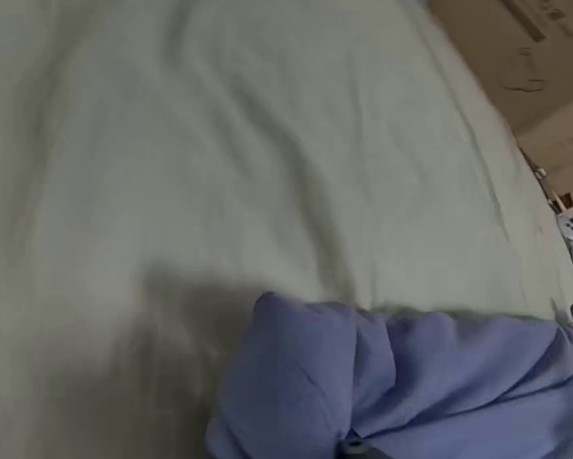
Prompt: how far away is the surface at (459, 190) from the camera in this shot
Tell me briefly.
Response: About 335 mm.

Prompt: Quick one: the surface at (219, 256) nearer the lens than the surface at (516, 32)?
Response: yes

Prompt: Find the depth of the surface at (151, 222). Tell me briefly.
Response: 132 mm, roughly.

